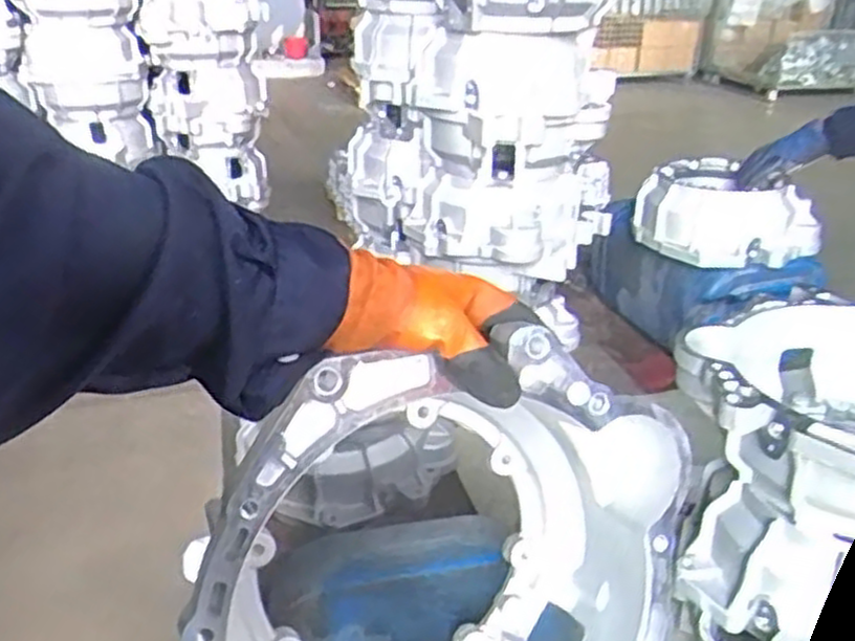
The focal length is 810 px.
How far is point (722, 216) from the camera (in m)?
1.393
